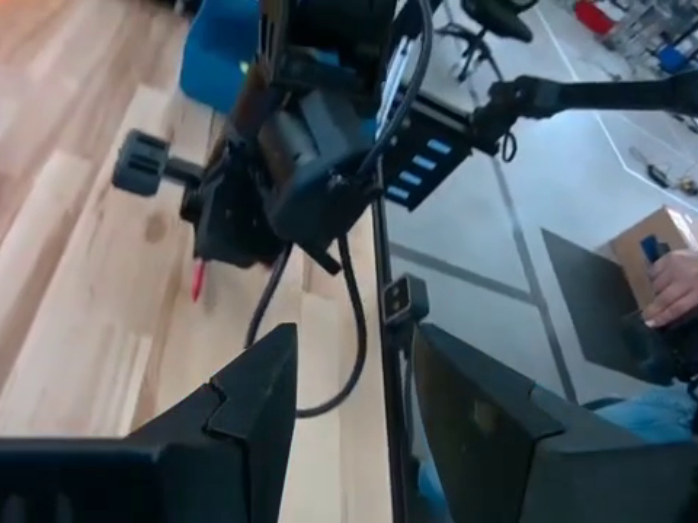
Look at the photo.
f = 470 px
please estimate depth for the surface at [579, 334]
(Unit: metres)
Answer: About 2.389 m from the camera.
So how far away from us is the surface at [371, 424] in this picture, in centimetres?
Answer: Approximately 44.8 cm.
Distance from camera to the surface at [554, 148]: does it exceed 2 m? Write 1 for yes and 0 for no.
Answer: 1
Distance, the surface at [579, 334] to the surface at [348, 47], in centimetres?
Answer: About 245.5 cm, straight-line.
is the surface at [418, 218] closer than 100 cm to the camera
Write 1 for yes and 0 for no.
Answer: 0
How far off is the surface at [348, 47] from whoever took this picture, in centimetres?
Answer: Around 26.8 cm.
